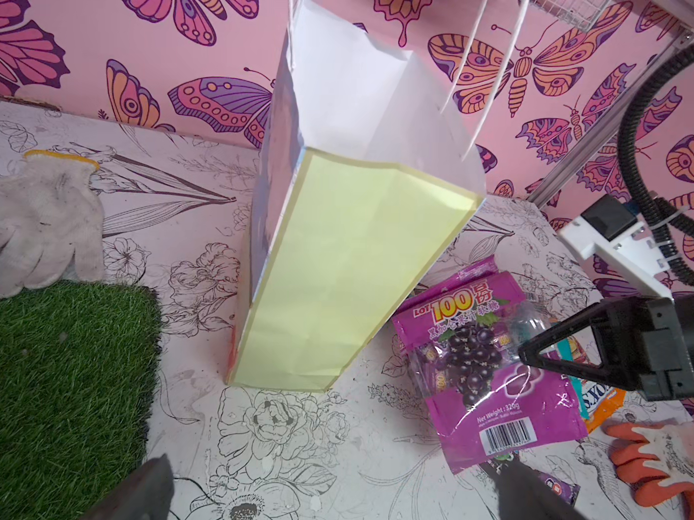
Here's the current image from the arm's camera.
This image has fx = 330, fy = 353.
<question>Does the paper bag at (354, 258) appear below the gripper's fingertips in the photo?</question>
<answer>No.</answer>
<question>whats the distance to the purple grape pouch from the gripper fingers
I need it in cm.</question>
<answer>27.1 cm.</answer>
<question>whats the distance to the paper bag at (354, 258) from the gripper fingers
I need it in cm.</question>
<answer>13.6 cm.</answer>
